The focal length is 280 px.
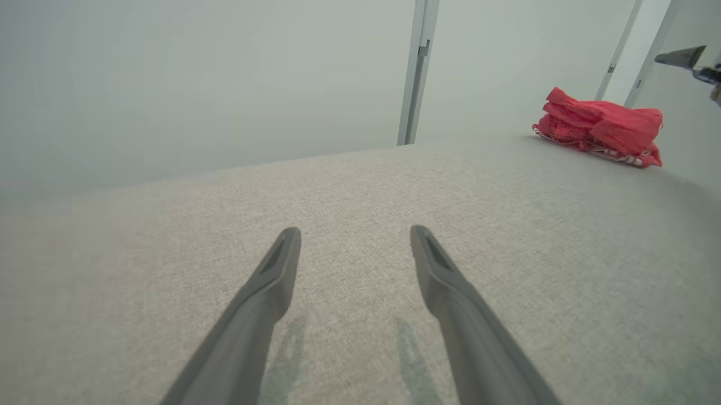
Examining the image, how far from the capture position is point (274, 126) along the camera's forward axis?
56.1 centimetres

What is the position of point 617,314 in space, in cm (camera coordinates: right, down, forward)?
(13.7, 5.2, 14.0)

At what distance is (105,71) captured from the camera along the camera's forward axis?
0.391 metres

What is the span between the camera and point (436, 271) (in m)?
0.082

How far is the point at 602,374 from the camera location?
0.113 m

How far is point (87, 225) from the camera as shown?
183 millimetres

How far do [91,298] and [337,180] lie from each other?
18.5 cm

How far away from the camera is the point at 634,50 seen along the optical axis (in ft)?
3.192

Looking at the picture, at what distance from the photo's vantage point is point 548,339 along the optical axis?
0.126 m

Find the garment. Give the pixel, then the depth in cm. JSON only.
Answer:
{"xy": [600, 126], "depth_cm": 36.8}

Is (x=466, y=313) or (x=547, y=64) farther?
(x=547, y=64)

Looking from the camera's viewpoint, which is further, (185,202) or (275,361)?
(185,202)

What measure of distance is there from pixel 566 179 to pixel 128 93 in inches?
24.28

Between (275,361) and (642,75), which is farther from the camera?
(642,75)

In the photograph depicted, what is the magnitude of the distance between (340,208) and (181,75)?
42.4 cm

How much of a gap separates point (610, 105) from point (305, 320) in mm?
504

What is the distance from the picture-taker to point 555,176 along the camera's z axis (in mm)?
296

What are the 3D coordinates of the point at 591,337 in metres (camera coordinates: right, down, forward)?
(0.112, 0.059, 0.128)
